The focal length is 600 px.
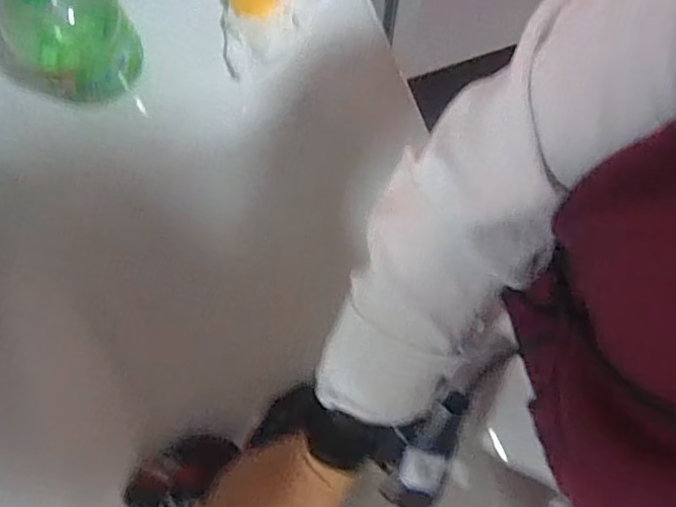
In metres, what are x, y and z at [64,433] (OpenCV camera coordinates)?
(-0.219, 0.143, 0.502)

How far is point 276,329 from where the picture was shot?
0.57m

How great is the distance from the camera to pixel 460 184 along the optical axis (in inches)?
11.10

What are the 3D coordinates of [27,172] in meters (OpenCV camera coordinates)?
(-0.254, -0.067, 0.497)

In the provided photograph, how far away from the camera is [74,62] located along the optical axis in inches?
18.44

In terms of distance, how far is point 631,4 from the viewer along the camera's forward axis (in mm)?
203

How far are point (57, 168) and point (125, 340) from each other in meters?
0.16

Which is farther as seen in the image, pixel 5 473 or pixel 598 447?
pixel 5 473

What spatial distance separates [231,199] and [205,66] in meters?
0.12

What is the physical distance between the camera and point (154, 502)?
0.51 meters

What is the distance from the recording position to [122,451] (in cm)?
51.8

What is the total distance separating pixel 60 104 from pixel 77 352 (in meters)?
0.21

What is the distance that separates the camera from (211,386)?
56.0 centimetres

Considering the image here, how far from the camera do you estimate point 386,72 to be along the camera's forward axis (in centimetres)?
50.6

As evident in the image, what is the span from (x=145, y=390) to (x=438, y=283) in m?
0.34

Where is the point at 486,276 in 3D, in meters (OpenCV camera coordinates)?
(0.076, 0.011, 0.307)

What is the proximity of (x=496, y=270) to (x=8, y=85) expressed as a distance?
1.388 ft

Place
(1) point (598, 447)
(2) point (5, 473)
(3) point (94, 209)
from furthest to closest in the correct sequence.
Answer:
(3) point (94, 209) → (2) point (5, 473) → (1) point (598, 447)

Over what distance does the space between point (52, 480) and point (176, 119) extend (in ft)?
0.98

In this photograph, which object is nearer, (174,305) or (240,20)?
(240,20)

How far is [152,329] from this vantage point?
548 mm

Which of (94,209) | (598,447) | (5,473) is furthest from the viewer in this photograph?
(94,209)
